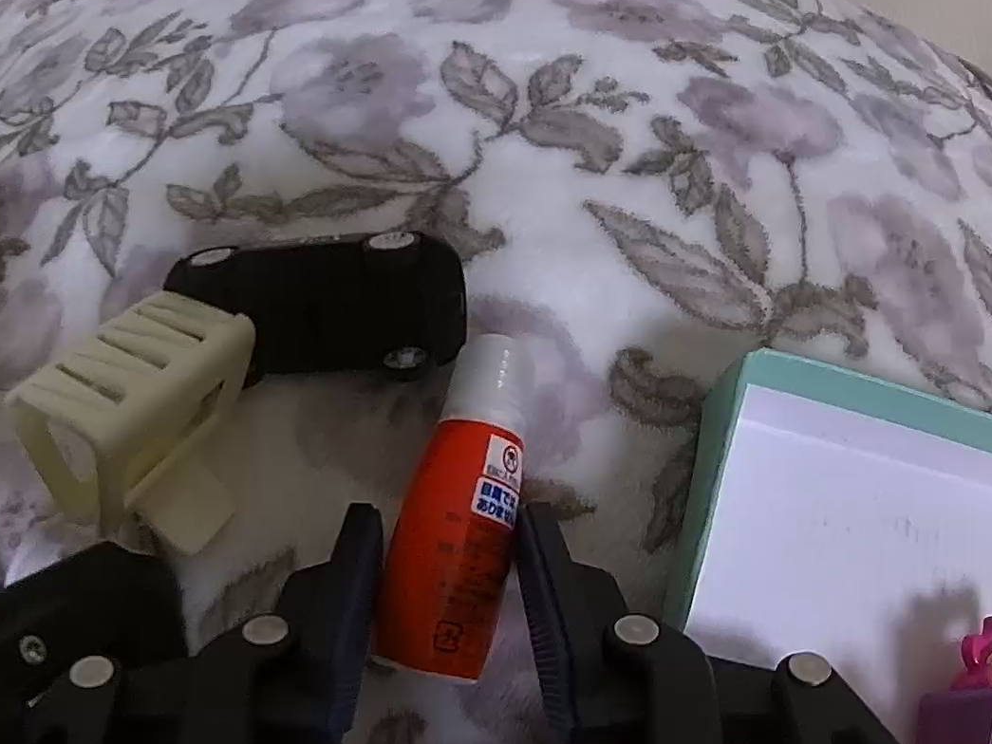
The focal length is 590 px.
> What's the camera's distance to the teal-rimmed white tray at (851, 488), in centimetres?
12.1
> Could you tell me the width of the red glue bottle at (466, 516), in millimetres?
23
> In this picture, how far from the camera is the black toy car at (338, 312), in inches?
5.0
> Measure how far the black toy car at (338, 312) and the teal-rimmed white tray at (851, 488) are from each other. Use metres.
0.135
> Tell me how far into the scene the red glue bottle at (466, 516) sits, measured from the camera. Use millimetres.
111
